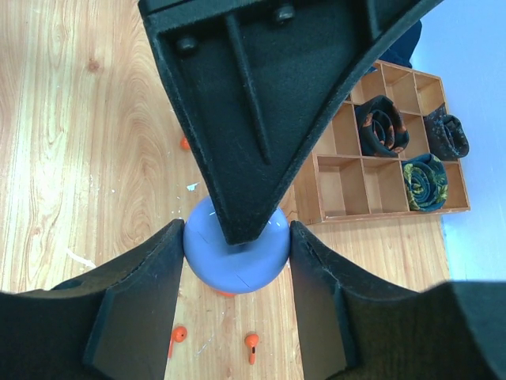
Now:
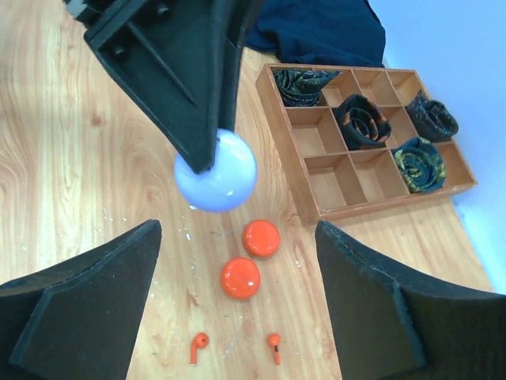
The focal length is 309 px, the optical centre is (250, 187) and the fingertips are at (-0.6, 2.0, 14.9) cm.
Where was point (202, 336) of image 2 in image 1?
[181, 330]
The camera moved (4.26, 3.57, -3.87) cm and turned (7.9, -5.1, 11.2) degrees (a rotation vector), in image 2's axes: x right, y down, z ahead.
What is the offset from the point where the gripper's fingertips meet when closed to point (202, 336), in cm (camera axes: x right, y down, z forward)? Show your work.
Same point in image 1: (181, 330)
Lens distortion: small
With the camera's turn undone = (181, 330) rotated by (-7.9, 5.1, -11.2) degrees = (240, 392)
Parallax in y = 392 - 336 = 56 px
Pixels from centre = 392 - 187 = 205 px
Depth = (focal length × move down - pixels from centre × move ahead) / parallax = (309 × 3.57 - 205 × (-3.87)) / 56 = (1103.13 - (-793.35)) / 56 = 1896.48 / 56 = 33.9 cm
Right of the camera = (x - centre x) × depth / focal length = (202 - 250) × 33.9 / 309 = -5.3 cm
Down from the camera = (y - centre y) × depth / focal length = (336 - 187) × 33.9 / 309 = 16.3 cm
From the fingertips = (right, down, depth) - fingertips = (-5.3, 16.3, 33.9) - (-0.6, 2.0, 14.9) = (-4.7, 14.3, 19.0) cm
Would closing now pinch that exact spot? no
